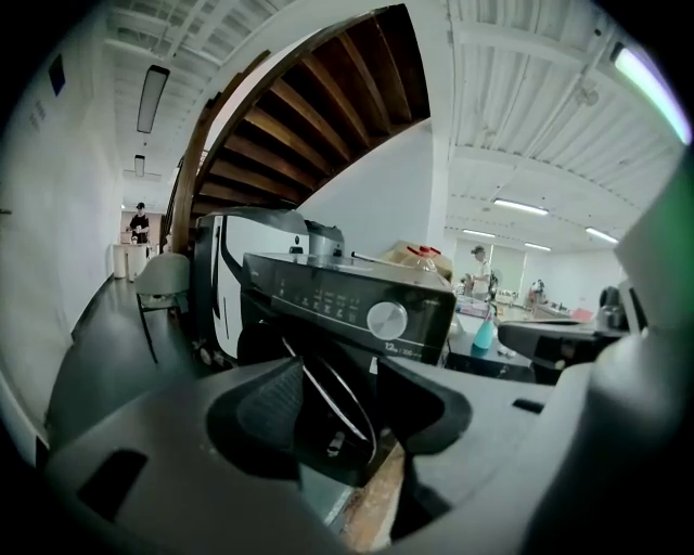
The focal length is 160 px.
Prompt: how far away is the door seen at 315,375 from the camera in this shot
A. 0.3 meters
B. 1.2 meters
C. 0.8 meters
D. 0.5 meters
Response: A. 0.3 meters

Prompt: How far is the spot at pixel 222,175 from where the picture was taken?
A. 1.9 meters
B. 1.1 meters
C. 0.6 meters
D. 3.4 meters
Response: B. 1.1 meters

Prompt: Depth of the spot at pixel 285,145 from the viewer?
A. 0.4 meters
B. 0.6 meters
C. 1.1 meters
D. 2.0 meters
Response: C. 1.1 meters

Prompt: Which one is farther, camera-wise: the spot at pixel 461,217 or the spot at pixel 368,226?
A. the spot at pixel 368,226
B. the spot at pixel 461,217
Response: B. the spot at pixel 461,217

